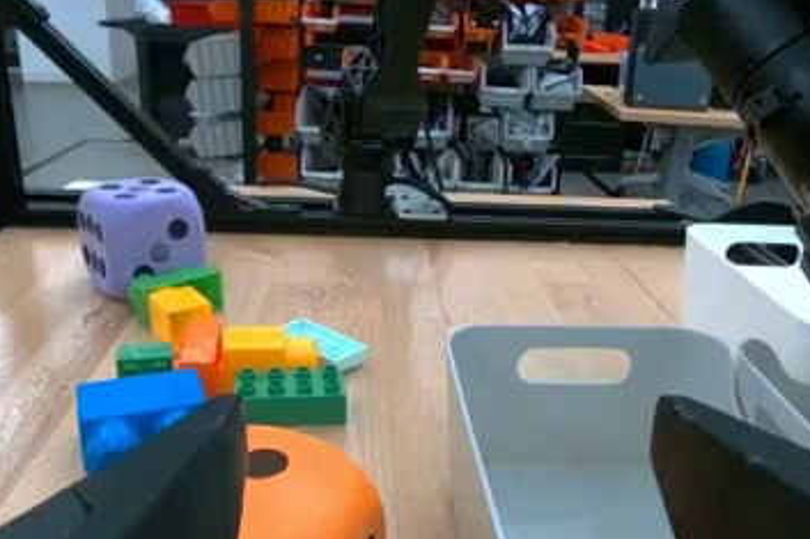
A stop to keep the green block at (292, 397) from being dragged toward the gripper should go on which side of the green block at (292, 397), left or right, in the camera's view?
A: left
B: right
B
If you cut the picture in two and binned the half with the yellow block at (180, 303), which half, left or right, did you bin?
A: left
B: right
A
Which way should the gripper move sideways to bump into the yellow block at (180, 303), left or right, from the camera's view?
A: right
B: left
B
